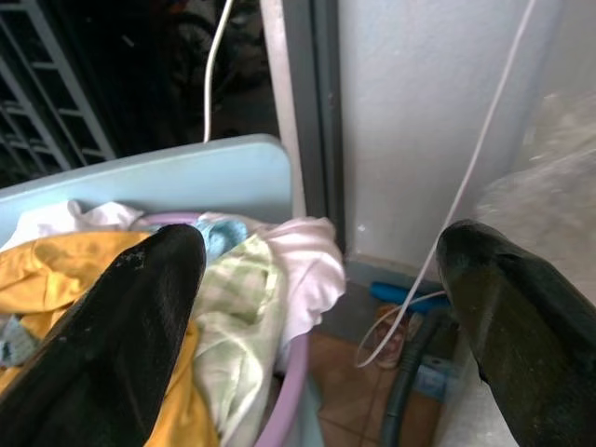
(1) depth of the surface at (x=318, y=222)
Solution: approx. 30.1 cm
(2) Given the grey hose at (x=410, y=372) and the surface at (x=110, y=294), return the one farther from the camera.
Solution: the grey hose at (x=410, y=372)
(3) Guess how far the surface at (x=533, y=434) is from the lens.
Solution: approx. 6.9 cm
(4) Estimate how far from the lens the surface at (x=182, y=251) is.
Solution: approx. 8.7 cm
